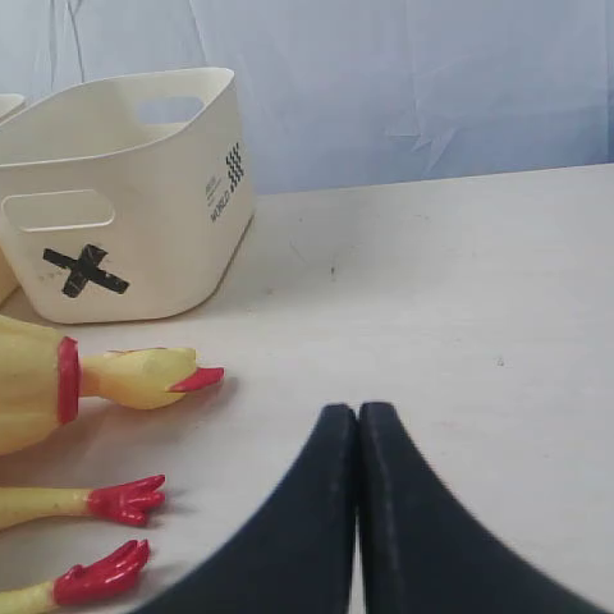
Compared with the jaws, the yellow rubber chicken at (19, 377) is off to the left.
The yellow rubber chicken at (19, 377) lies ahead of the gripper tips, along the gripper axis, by 19.8 cm.
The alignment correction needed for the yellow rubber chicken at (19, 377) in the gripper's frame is 17.6 cm to the left and 9.4 cm down.
